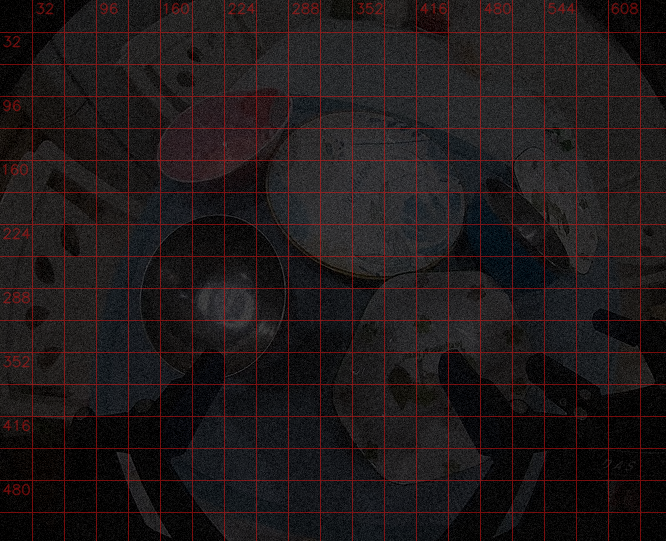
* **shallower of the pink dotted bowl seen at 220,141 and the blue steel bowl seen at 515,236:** the blue steel bowl
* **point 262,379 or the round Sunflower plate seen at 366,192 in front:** point 262,379
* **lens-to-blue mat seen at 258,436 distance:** 19.9 cm
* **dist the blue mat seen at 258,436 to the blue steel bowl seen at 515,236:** 28.4 cm
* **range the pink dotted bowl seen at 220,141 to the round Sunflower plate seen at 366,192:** 19.1 cm
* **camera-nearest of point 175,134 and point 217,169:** point 175,134
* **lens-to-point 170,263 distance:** 20.8 cm
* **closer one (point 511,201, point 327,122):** point 511,201
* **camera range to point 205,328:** 22.2 cm
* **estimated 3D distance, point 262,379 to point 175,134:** 27.7 cm
